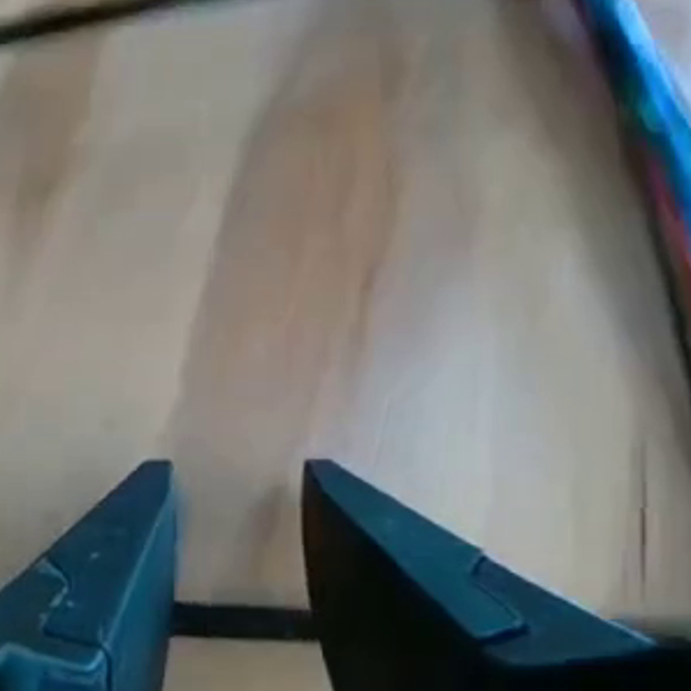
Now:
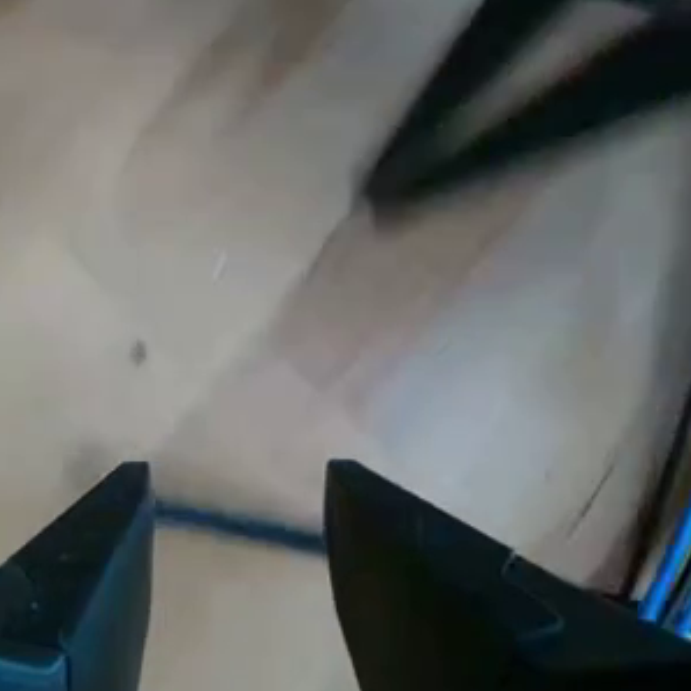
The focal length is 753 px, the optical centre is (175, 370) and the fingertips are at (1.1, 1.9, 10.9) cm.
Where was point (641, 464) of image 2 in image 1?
[676, 458]
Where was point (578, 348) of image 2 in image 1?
[533, 342]
